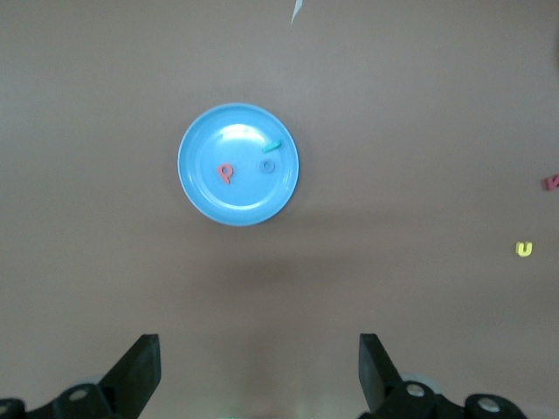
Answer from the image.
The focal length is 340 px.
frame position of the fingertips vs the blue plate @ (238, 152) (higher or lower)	Lower
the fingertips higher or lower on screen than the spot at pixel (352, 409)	Higher
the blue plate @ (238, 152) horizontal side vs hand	Left
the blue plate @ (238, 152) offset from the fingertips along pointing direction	41 cm
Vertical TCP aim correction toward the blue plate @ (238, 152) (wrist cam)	Up
